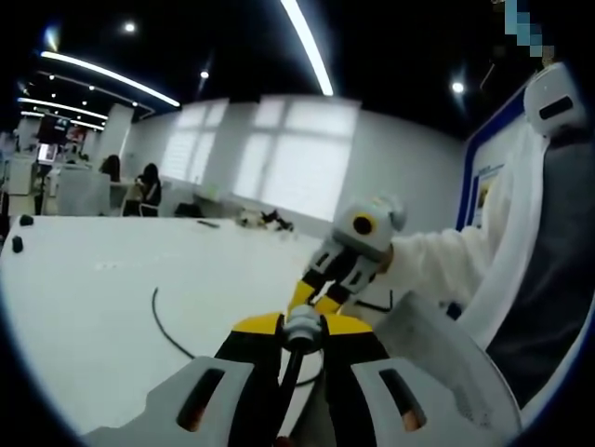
Range to the point at (352, 144)?
~2.2 m.
How far away from the viewer does the gland @ (304, 322) sit?
~0.1 m.
Which has the larger distance to the camera, the point at (460, 183) or the point at (297, 113)?
The point at (297, 113).
farther from camera: the point at (363, 301) or the point at (384, 119)?
The point at (363, 301).
Of the point at (237, 334) and the point at (415, 304), which lies nearer to the camera?
The point at (237, 334).
Between the point at (415, 304) and the point at (460, 183), how far is it?
~2.5 m.
